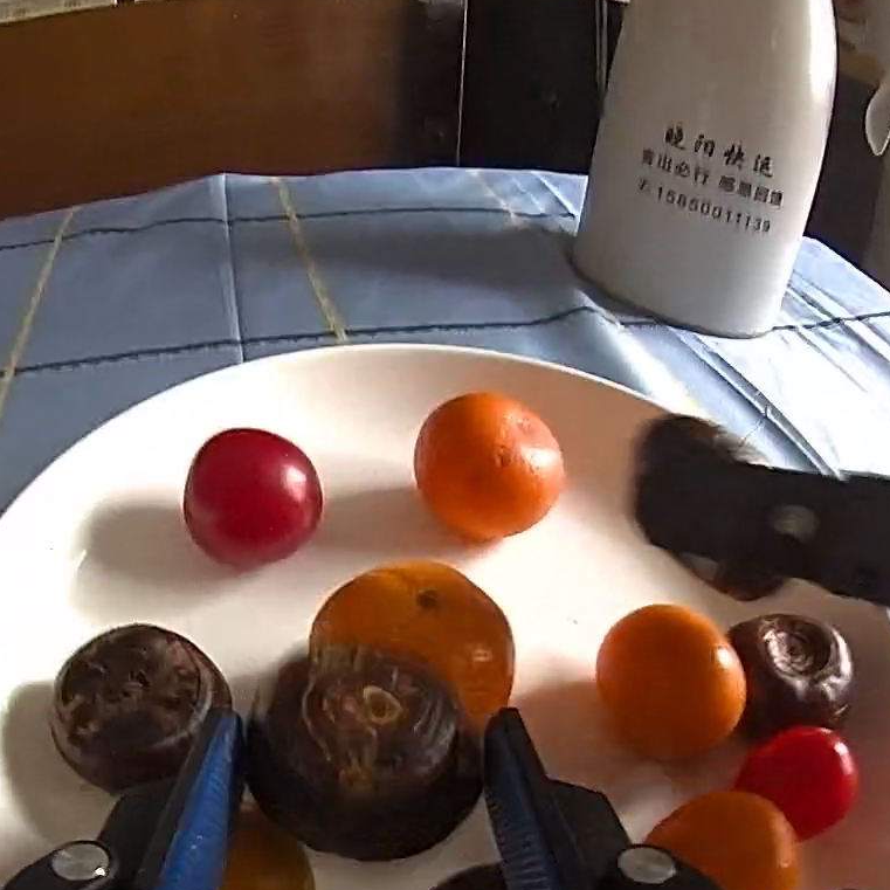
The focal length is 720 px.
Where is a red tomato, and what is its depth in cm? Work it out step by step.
Position in the image: (253, 497)
Edge pixels: (183, 520), (316, 471)
Size in pixels = √((316 - 183)² + (520 - 471)²) = 142 px
Physical size ≈ 3.9 cm
Depth = focal length · physical size / size in pixels = 720 · 3.9 / 142 = 19.8 cm
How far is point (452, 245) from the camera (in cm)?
42.1
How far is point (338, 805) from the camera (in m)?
0.108
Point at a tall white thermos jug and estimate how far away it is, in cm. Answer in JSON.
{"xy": [712, 123], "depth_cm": 29.6}
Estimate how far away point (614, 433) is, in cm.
24.2
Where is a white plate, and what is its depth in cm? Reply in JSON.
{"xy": [606, 391], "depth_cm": 24.4}
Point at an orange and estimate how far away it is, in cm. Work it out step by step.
Position in the image: (490, 463)
Edge pixels: (452, 397), (520, 533)
Size in pixels = √((520 - 452)² + (533 - 397)²) = 152 px
Physical size ≈ 4.5 cm
Depth = focal length · physical size / size in pixels = 720 · 4.5 / 152 = 21.3 cm
